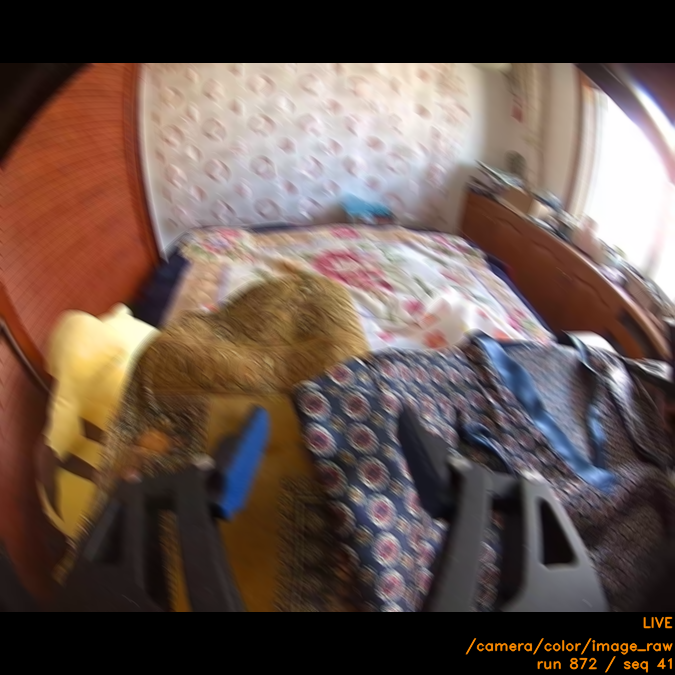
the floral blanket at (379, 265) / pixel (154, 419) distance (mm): 877
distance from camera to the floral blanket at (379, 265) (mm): 895
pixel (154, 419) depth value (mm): 144
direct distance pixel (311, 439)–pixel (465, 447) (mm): 122
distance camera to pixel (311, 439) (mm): 114
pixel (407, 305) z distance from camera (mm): 723
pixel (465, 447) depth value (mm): 162
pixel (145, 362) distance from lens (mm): 159
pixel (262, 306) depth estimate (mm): 201
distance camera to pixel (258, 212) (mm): 1592
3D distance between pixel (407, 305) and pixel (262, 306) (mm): 597
